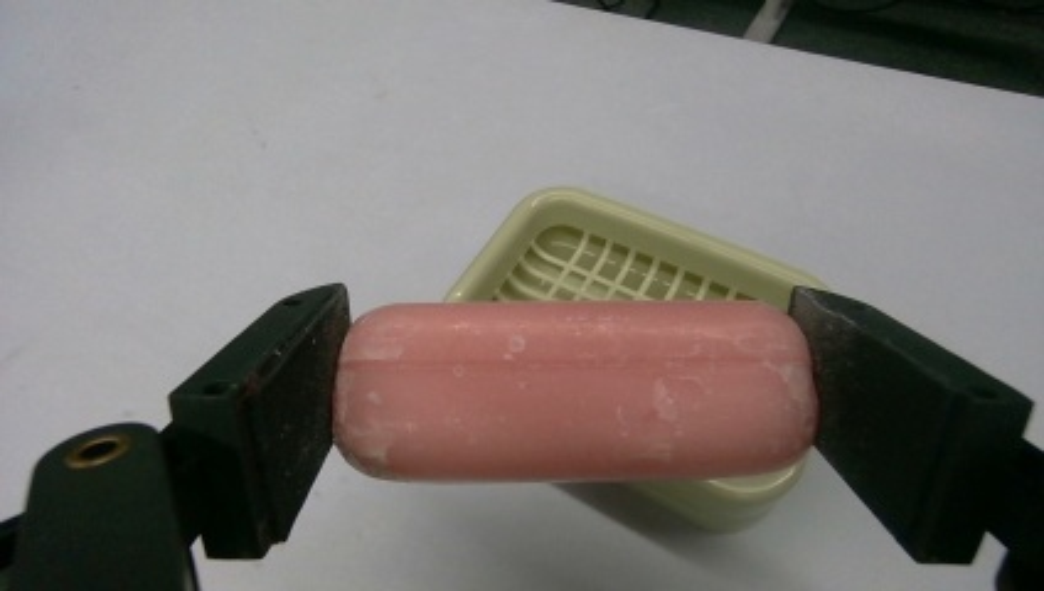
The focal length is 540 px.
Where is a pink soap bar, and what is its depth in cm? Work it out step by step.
Position in the image: (572, 392)
Edges: (335, 394), (813, 390)
Size in the image = √((813 - 335)² + (394 - 390)²) = 478 px
Actual size ≈ 7.5 cm
Depth = focal length × actual size / size in the image = 540 × 7.5 / 478 = 8.5 cm
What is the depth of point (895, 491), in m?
0.071
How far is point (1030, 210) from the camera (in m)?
0.226
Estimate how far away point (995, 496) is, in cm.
6.5
